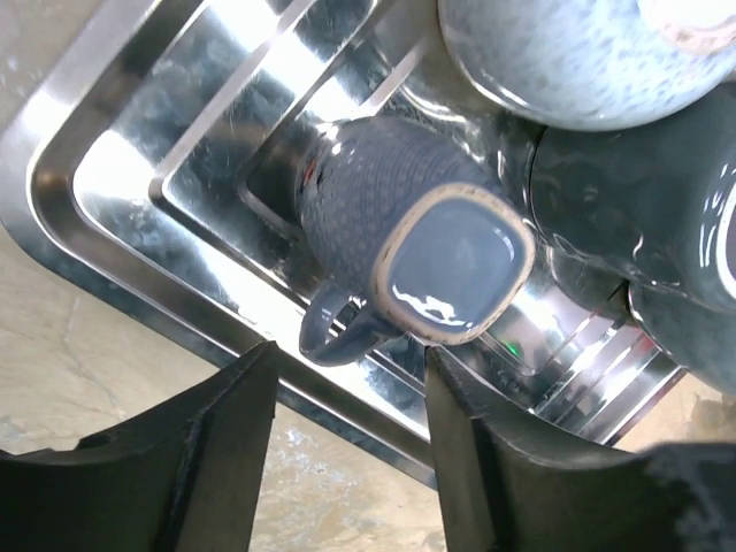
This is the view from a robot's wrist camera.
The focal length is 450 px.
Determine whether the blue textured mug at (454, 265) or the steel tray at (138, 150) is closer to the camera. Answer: Pretty sure it's the blue textured mug.
